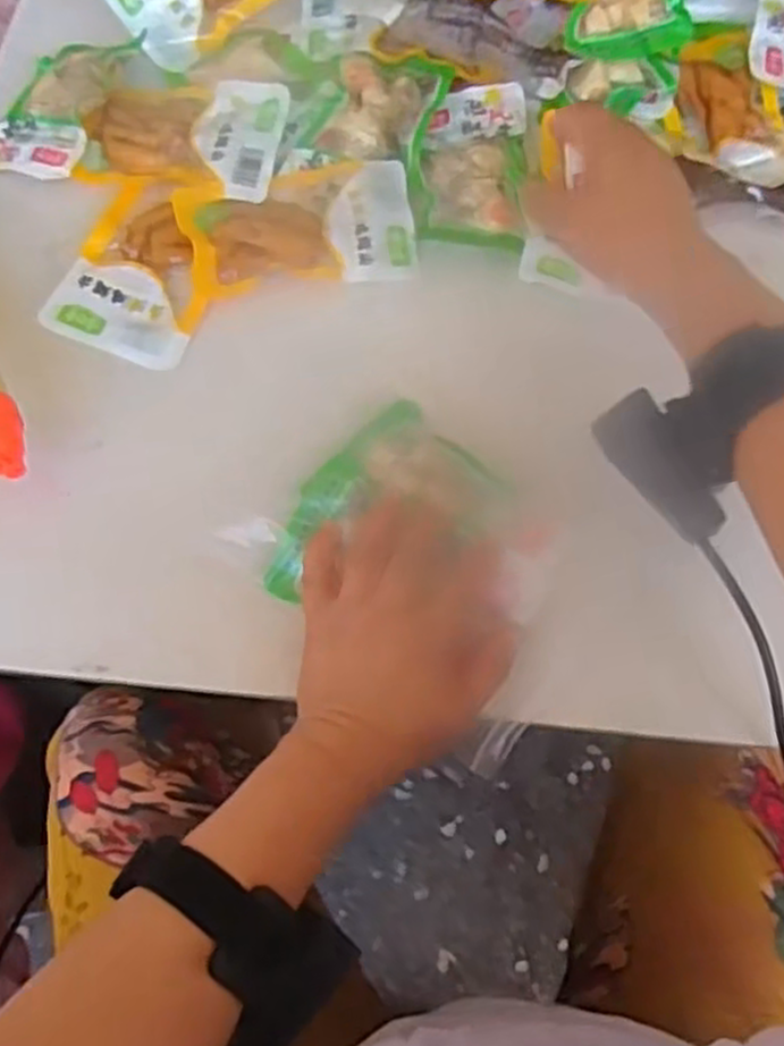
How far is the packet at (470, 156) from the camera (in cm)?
53.1
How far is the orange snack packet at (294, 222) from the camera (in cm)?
51.4
